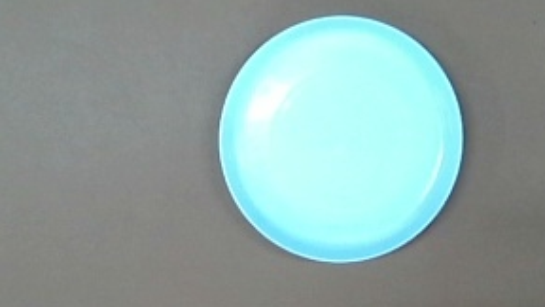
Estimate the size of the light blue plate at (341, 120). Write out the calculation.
True size ≈ 18.7 cm
Edges: (341, 16), (341, 262)
Apparent size = 262 - 16 = 246 px
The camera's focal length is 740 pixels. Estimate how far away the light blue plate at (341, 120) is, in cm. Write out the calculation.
Distance from the camera = focal length * true size / apparent size = 740 * 18.7 / 246 = 56.3 cm
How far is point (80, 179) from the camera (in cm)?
59.9
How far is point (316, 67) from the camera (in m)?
0.562
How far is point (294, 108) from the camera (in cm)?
56.9
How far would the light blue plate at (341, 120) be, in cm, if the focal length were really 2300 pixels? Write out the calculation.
Distance from the camera = focal length * true size / apparent size = 2300 * 18.7 / 246 = 174.8 cm
